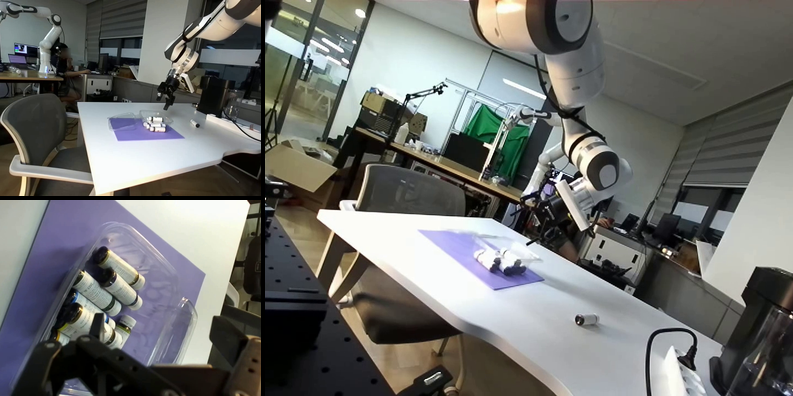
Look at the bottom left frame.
**Question:** depth from camera for point (228, 291)
[centimetres]
**Answer:** 64.1

**Question:** what's the real distance point (191, 213) to point (228, 291)
[centimetres]
**Answer:** 37.2

**Question:** the depth at point (39, 337)? [centimetres]
**Answer:** 22.2

**Question:** Please tell me the depth of point (127, 321) as seen from the camera. [centimetres]
**Answer:** 27.9

**Question:** Based on this photo, what's the distance between point (145, 310) and point (193, 261)? [centimetres]
**Answer:** 14.5

**Question:** Estimate the distance between the camera and point (159, 298). [centimetres]
**Answer:** 33.8

**Question:** quick q: point (193, 261) farther from cam than point (145, 310)? (yes/no)
**Answer:** yes

**Question:** does point (191, 213) exceed 20cm in distance from the camera
(yes/no)
**Answer:** yes

